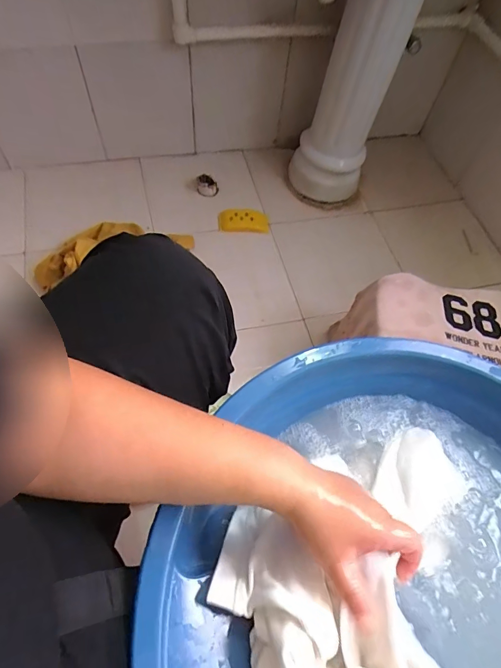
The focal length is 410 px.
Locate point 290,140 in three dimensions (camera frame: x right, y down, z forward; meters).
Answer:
(0.125, -0.596, 1.260)

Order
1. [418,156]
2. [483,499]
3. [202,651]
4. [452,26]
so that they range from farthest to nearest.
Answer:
[418,156]
[452,26]
[483,499]
[202,651]

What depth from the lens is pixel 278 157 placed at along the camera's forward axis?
4.089 ft

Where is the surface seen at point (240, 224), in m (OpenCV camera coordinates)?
(-0.027, -0.284, 1.057)

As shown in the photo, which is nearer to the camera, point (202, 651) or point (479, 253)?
point (202, 651)

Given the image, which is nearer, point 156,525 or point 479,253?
point 156,525

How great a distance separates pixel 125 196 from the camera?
3.733 feet

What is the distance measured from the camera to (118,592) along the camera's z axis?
1.026ft

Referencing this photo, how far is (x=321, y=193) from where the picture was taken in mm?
1133

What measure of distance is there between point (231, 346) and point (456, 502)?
0.963ft

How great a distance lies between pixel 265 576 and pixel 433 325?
20.57 inches

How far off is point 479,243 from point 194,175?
0.819m

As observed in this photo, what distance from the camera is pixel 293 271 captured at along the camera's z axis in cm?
103.9

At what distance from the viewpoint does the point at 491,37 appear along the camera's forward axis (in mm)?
981

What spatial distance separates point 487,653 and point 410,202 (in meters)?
1.102

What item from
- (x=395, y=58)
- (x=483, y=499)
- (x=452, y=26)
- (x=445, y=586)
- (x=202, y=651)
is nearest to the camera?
(x=202, y=651)

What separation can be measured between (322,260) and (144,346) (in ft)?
2.555

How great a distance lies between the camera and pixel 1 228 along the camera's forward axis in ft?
4.090

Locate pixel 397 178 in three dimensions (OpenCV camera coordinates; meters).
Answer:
(0.443, -0.471, 1.235)

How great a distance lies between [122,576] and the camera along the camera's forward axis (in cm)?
32.3

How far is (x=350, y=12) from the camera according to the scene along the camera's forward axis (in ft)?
2.601

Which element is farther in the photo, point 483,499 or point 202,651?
point 483,499

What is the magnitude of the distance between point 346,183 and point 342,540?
1.007 metres
